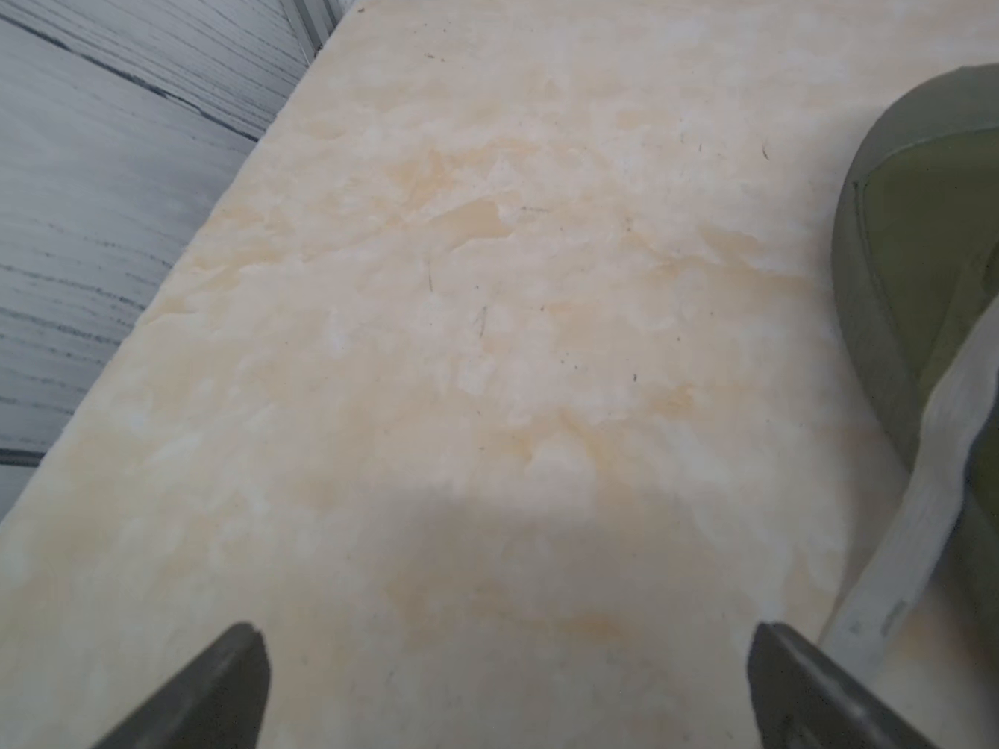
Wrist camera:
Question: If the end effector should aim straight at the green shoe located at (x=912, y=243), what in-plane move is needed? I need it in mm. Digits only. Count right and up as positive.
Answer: 126, 49

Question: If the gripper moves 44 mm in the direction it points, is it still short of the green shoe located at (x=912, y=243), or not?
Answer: Yes.

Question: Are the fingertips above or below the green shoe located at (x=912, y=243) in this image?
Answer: Below.

